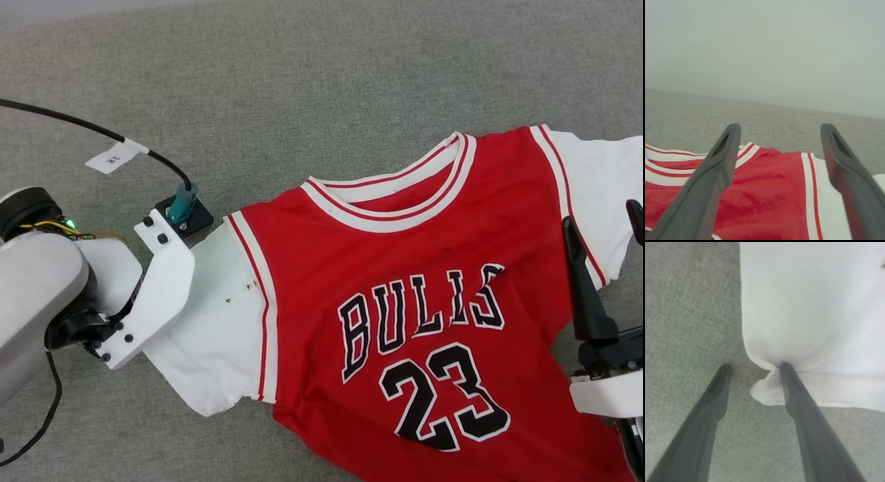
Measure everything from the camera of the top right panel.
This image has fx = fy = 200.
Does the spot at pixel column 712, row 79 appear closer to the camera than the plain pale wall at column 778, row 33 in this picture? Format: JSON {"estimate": false}
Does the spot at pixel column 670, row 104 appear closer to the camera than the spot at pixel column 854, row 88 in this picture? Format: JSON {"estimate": true}
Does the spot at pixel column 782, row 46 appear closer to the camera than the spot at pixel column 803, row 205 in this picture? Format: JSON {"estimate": false}
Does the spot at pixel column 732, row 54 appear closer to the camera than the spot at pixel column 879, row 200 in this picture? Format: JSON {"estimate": false}
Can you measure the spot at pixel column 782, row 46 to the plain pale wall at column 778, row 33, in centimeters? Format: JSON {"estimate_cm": 3.3}
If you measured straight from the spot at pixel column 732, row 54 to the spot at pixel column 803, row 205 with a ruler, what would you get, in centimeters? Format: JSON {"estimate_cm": 45.2}
